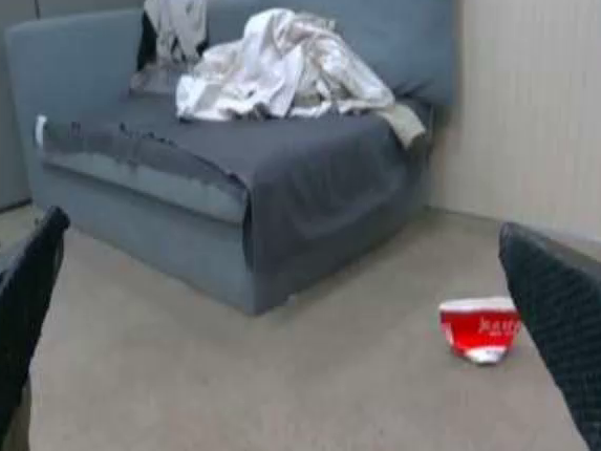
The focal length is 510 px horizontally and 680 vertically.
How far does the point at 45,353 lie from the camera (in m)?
1.053

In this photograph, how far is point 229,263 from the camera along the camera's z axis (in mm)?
1142

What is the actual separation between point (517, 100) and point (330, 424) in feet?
3.022

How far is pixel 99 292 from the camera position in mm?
1281

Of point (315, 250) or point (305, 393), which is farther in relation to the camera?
point (315, 250)

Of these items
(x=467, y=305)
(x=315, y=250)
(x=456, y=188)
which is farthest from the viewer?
(x=456, y=188)

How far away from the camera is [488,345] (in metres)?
0.949

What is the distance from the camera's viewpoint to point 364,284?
1.237 m

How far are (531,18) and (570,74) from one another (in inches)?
5.60

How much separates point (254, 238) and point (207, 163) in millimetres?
176

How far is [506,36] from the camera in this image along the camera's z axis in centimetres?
139.9

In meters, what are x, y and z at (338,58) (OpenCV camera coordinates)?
(0.095, -0.332, 1.388)

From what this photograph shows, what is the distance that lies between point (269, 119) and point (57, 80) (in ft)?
3.227

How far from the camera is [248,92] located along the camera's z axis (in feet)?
4.534

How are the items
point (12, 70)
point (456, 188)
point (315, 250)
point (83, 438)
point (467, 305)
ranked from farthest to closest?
point (12, 70), point (456, 188), point (315, 250), point (467, 305), point (83, 438)

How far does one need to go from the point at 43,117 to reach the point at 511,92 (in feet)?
4.791

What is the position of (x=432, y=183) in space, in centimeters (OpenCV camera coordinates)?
(39.6, -9.5, 161.1)

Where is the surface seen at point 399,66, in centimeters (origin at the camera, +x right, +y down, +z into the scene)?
(26.5, -32.6, 144.8)

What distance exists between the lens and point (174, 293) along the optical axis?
126.1 cm

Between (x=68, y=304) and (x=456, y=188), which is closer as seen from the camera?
(x=68, y=304)

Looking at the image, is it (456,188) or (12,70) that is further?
(12,70)

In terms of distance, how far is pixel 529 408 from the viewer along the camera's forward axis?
0.843 m

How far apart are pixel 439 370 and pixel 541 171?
2.208 feet
